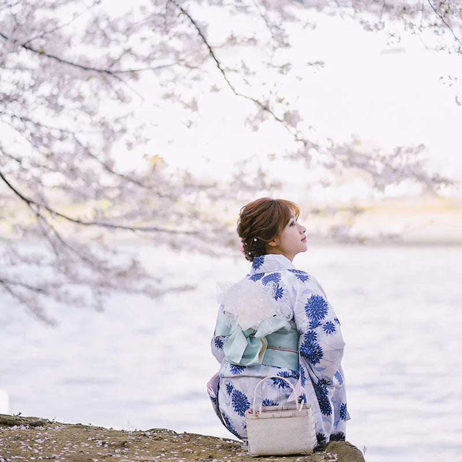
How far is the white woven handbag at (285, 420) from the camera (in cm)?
556.2
